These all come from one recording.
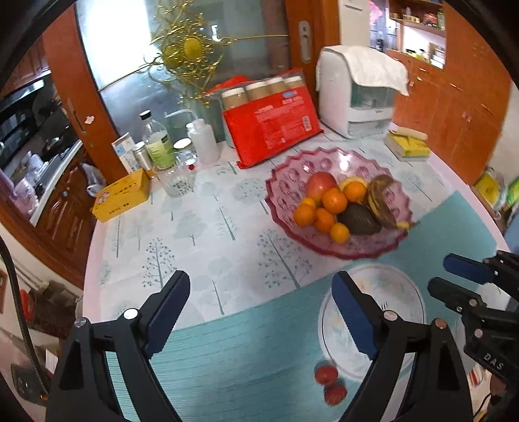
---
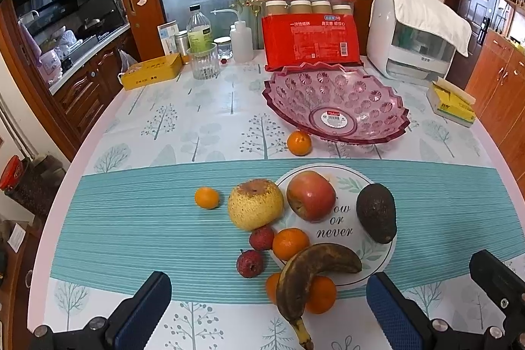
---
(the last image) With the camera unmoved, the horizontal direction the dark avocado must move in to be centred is left.
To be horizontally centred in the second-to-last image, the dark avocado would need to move left.
